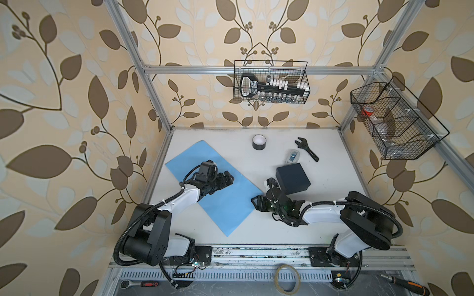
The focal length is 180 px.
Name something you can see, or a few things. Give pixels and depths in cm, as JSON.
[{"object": "socket set holder", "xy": [273, 90], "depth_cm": 85.8}, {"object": "red object in basket", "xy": [367, 111], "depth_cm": 89.7}, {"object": "clear tape ring", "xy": [296, 272], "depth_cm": 68.0}, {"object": "black tape roll", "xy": [259, 141], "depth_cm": 114.5}, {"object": "black adjustable wrench", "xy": [303, 144], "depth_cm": 112.7}, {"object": "white tape dispenser", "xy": [293, 157], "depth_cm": 102.1}]
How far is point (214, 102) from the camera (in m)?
1.11
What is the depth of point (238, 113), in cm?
116.9
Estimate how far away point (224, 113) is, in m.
1.17
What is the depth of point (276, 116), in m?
1.19
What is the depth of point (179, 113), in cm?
118.3
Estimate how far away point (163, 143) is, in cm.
121.6
